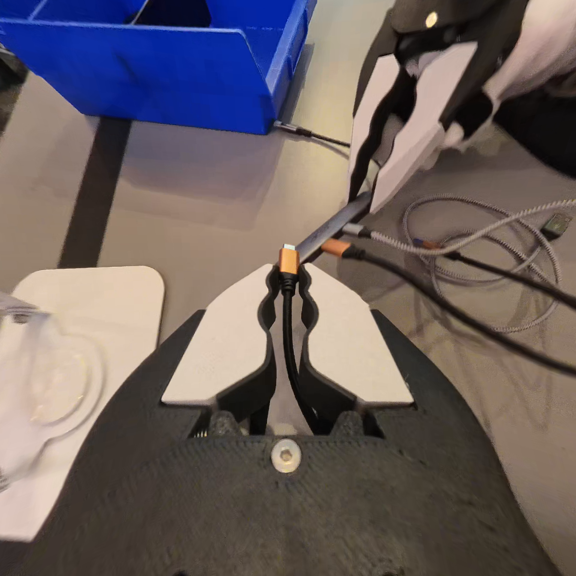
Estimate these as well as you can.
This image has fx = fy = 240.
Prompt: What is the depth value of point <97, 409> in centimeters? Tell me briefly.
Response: About 21.1 centimeters from the camera.

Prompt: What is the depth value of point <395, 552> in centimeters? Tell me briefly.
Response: About 3.8 centimeters from the camera.

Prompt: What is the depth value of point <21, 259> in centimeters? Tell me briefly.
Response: About 27.0 centimeters from the camera.

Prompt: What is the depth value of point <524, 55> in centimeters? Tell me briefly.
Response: About 14.7 centimeters from the camera.

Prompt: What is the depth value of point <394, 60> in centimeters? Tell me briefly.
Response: About 17.0 centimeters from the camera.

